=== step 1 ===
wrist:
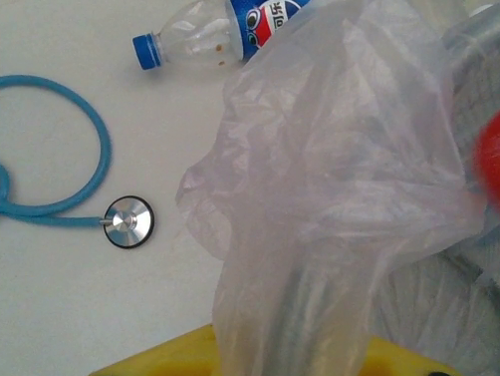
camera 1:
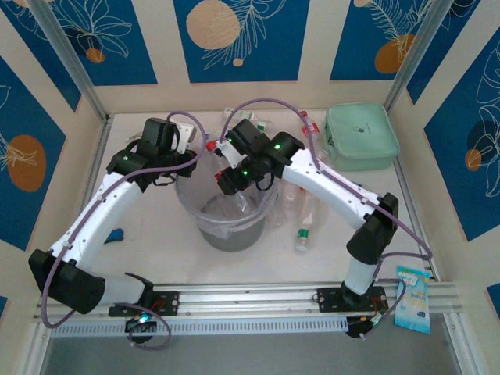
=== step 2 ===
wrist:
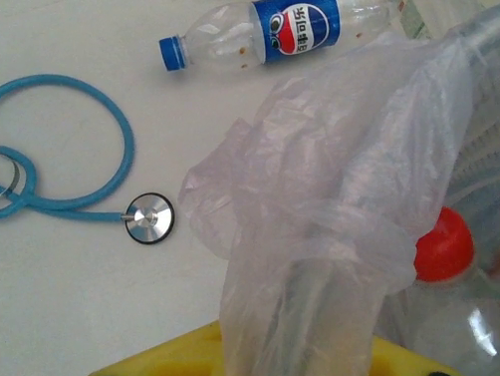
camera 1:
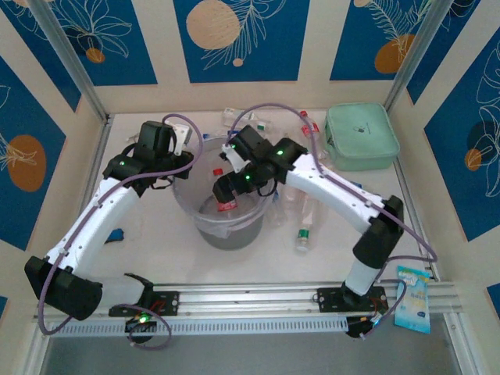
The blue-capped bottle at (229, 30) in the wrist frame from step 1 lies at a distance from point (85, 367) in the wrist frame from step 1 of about 30.8 centimetres.
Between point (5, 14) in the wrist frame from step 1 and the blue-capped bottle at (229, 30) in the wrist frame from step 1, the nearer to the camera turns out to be the blue-capped bottle at (229, 30) in the wrist frame from step 1.
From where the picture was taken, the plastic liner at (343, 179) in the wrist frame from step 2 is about 7.4 centimetres away.
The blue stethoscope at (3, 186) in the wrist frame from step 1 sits 34.6 centimetres from the camera.
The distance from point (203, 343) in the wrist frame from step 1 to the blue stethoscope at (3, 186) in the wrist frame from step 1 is 33.9 centimetres.
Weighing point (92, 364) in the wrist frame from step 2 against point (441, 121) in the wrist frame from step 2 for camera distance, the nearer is point (441, 121) in the wrist frame from step 2.
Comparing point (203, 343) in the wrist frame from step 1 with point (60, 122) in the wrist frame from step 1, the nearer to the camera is point (203, 343) in the wrist frame from step 1.
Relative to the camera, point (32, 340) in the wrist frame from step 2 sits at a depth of 32.4 centimetres.
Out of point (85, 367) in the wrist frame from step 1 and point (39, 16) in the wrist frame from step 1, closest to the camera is point (85, 367) in the wrist frame from step 1.
